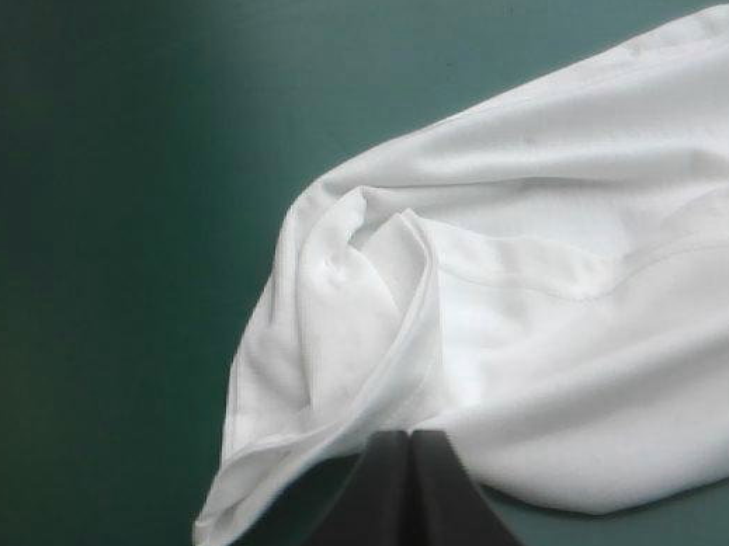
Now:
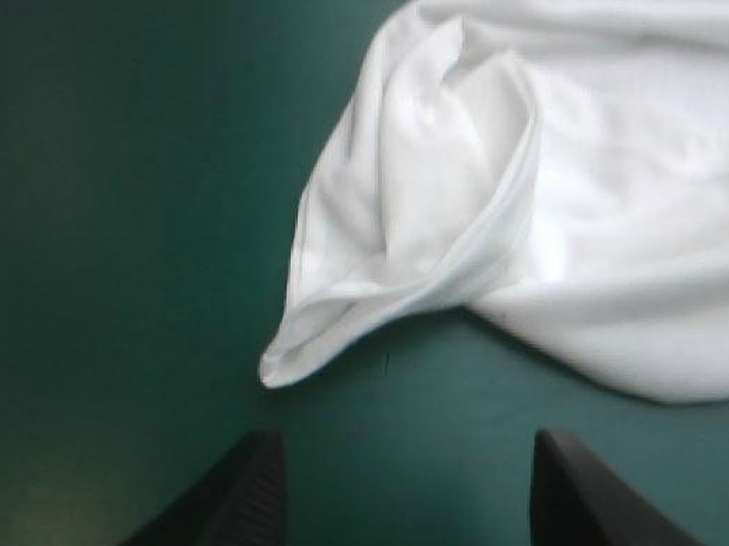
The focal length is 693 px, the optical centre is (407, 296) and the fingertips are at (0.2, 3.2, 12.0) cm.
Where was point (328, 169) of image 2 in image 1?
[253, 334]
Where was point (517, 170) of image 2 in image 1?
[419, 306]
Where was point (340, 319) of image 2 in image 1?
[270, 472]
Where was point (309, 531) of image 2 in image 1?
out of view
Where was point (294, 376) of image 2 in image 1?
[227, 539]
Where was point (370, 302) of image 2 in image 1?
[294, 449]
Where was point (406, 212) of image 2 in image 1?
[326, 362]
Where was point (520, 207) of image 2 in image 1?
[427, 341]
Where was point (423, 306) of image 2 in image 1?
[345, 447]
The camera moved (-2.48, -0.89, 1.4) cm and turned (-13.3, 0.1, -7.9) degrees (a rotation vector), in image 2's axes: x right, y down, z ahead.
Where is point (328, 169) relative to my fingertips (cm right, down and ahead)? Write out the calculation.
Match in image 1: (253, 334)
Lens distortion: small
Without the rotation = (253, 334) rotated by (13.3, -0.1, 7.9) degrees = (256, 150)
Parallax in x = 256 - 328 = -72 px
Pixels from centre = 256 - 407 = -151 px
Depth = (focal length × move right - pixels from centre × move ahead) / parallax = (693 × (-2.48) - (-151) × 1.4) / (-72) = (-1718.64 - (-211.4)) / (-72) = -1507.24 / (-72) = 20.9 cm
Right of the camera = (x - centre x) × depth / focal length = (328 - 407) × 20.9 / 693 = -2.4 cm
Down from the camera = (y - centre y) × depth / focal length = (169 - 296) × 20.9 / 693 = -3.8 cm
From the fingertips = (right, down, depth) - fingertips = (-2.4, -3.8, 20.9) - (0.2, 3.2, 12.0) = (-2.6, -7.0, 8.9) cm
If I closed now, would that point be between the fingertips? no
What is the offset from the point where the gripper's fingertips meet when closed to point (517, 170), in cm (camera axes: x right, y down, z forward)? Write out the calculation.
Match in image 1: (419, 306)
Lens distortion: small
Without the rotation = (419, 306) rotated by (13.3, -0.1, 7.9) degrees = (428, 145)
Parallax in x = 428 - 517 = -89 px
Pixels from centre = 428 - 407 = 21 px
Depth = (focal length × move right - pixels from centre × move ahead) / parallax = (693 × (-2.48) - 21 × 1.4) / (-89) = (-1718.64 - 29.4) / (-89) = -1748.04 / (-89) = 19.6 cm
Right of the camera = (x - centre x) × depth / focal length = (517 - 407) × 19.6 / 693 = 3.1 cm
Down from the camera = (y - centre y) × depth / focal length = (170 - 296) × 19.6 / 693 = -3.6 cm
From the fingertips = (right, down, depth) - fingertips = (3.1, -3.6, 19.6) - (0.2, 3.2, 12.0) = (2.9, -6.8, 7.6) cm
If I closed now, would that point be between the fingertips? no
